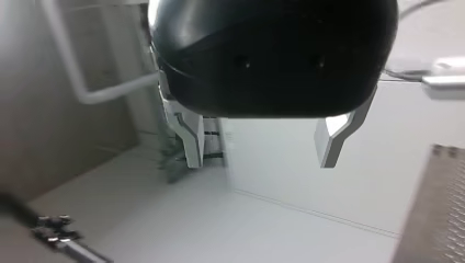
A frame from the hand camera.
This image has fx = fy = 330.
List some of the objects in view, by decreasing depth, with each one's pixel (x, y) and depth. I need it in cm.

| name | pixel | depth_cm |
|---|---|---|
| white metal handle | [52, 11] | 150.2 |
| white cabinet | [374, 181] | 139.5 |
| perforated metal sheet | [434, 229] | 50.5 |

